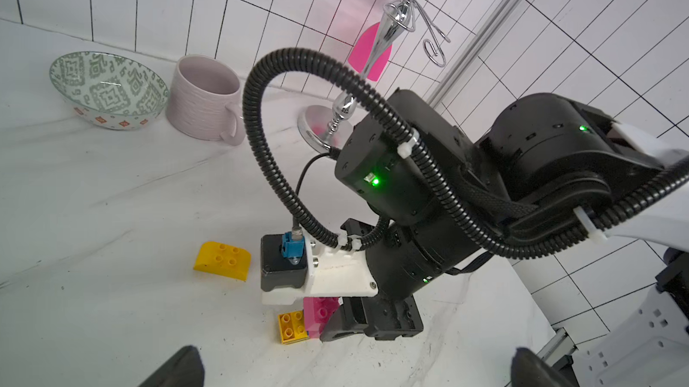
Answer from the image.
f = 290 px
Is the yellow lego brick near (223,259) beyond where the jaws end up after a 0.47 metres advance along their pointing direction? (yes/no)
No
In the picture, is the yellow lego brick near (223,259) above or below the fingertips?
Above
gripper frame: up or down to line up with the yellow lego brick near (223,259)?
Down
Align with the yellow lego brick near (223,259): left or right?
left
